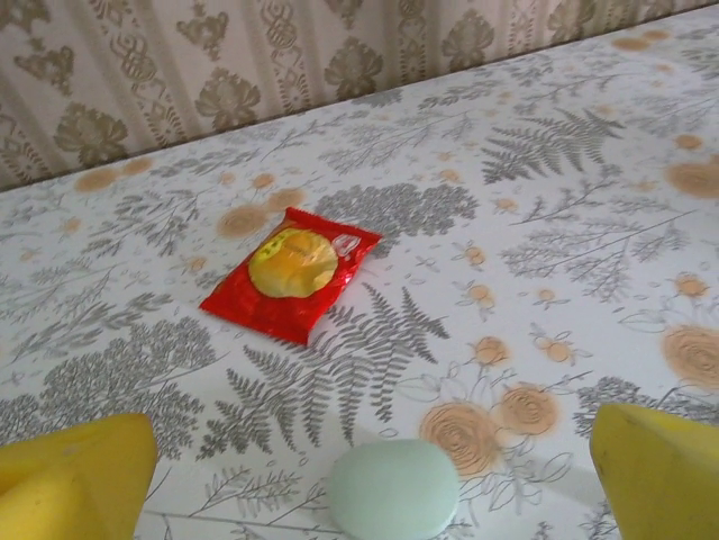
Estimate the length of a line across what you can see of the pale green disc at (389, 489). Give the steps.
True span ≈ 5.8 cm
Endpoints: (328, 489), (460, 489)
Apparent span = 460 − 328 = 132 px
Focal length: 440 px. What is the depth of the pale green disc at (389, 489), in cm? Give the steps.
Depth = focal length × true span / apparent span = 440 × 5.8 / 132 = 19.3 cm
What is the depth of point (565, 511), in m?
0.200
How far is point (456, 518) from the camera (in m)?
0.202
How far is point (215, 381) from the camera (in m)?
0.263
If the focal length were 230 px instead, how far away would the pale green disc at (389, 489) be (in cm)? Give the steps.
Depth = focal length × true span / apparent span = 230 × 5.8 / 132 = 10.1 cm
